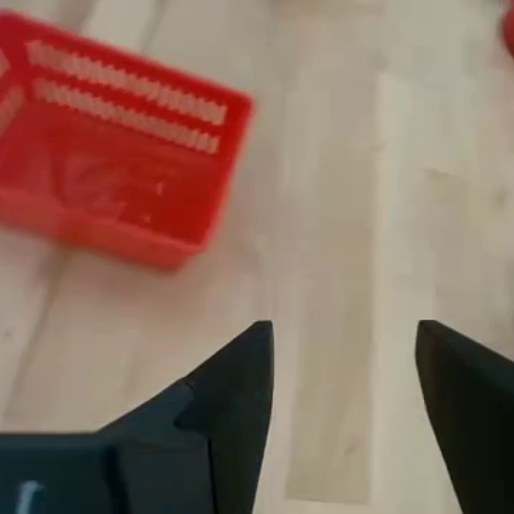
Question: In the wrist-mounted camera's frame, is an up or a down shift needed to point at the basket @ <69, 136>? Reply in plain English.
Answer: In the camera picture, the jaws need to travel toward the basket @ <69, 136> by going up.

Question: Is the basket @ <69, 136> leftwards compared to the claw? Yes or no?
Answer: Yes

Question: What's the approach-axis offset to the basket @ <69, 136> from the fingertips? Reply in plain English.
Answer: To be level with the basket @ <69, 136>, the gripper must still advance 21 centimeters.

